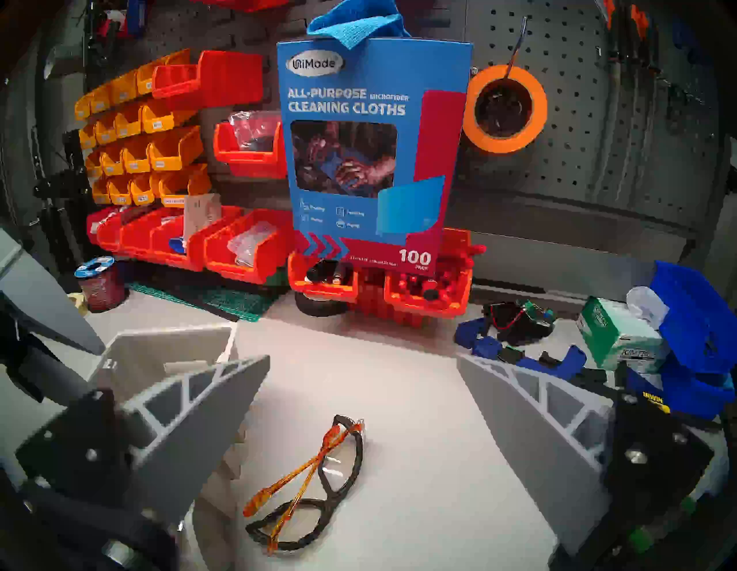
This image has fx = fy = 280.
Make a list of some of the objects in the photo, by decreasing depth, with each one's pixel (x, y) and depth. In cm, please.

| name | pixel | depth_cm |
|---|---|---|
| yellow plastic bin | [100, 195] | 60.3 |
| yellow plastic bin | [118, 192] | 59.0 |
| yellow plastic bin | [111, 163] | 54.6 |
| yellow plastic bin | [135, 159] | 53.6 |
| yellow plastic bin | [175, 149] | 52.0 |
| yellow plastic bin | [192, 180] | 51.3 |
| yellow plastic bin | [105, 129] | 51.2 |
| red plastic bin | [161, 252] | 47.2 |
| yellow plastic bin | [156, 116] | 46.8 |
| red plastic bin | [272, 253] | 44.4 |
| yellow plastic bin | [123, 88] | 43.6 |
| green white tissue box | [612, 335] | 36.8 |
| wire spool | [502, 115] | 34.8 |
| red plastic bin | [272, 165] | 34.5 |
| red plastic bin | [218, 79] | 34.3 |
| eyeglasses | [338, 463] | 28.7 |
| blue cloth | [346, 16] | 23.7 |

